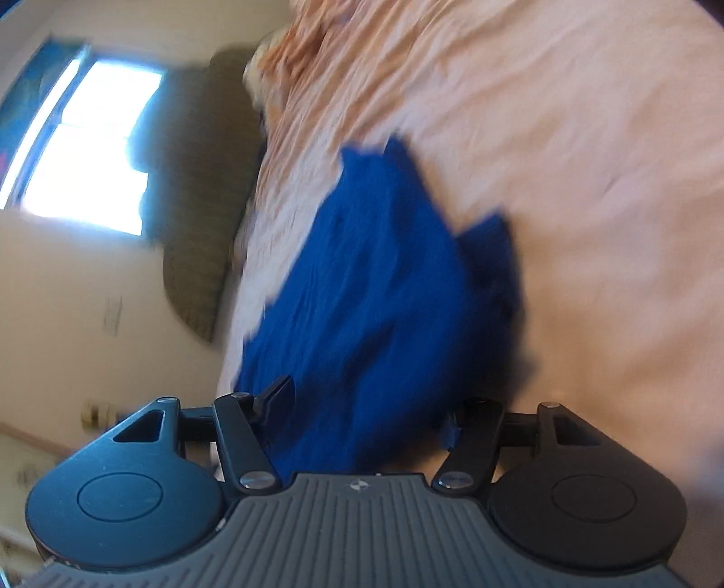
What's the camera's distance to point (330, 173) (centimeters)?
Roughly 37.3 centimeters.

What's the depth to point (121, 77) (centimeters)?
It's 131.9 centimeters away.

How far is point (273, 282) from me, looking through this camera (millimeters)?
Close to 489 millimeters.

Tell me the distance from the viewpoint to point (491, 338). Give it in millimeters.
About 111 millimeters.

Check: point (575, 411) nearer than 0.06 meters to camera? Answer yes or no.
no

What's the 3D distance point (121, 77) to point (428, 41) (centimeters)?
I'd say 220.8 centimeters.

